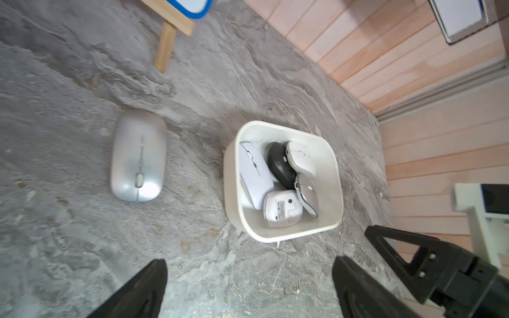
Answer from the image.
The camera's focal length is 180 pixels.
Do you need to move left to be aligned with the silver-grey mouse located at (138, 159)? Write 1 for yes and 0 for no.
1
With 10 cm more along my pointing direction, would I still be short of the white mouse located at (301, 162)? Write 1 for yes and 0 for no.
1
To get my fingers lined up with the white mouse located at (301, 162), which way and how far do I move sideways? Tell me briefly.
Just about 9.4 cm right.
